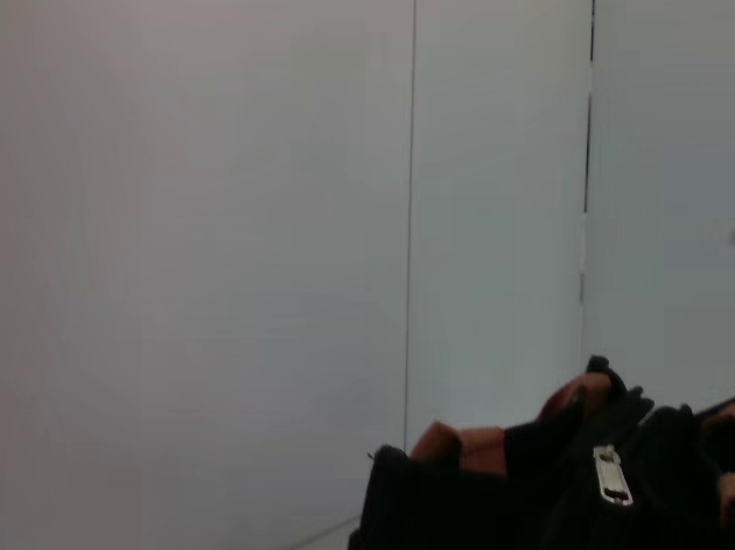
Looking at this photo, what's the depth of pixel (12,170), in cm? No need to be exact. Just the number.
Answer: 39
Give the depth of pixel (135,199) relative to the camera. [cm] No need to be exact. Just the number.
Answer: 45
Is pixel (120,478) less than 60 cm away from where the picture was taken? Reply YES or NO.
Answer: YES
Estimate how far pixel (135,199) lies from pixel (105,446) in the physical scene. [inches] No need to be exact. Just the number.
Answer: 6
